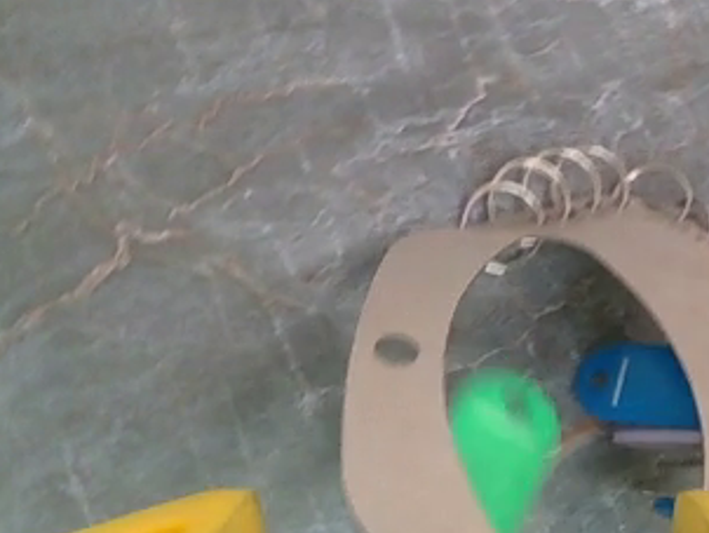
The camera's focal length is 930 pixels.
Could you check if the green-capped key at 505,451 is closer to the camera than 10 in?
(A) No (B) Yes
B
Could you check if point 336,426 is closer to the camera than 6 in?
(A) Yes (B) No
B
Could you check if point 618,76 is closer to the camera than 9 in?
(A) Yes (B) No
B
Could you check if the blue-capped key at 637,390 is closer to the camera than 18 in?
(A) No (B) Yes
B
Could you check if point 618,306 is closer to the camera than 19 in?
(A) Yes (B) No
A
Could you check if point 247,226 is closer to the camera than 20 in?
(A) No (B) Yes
B
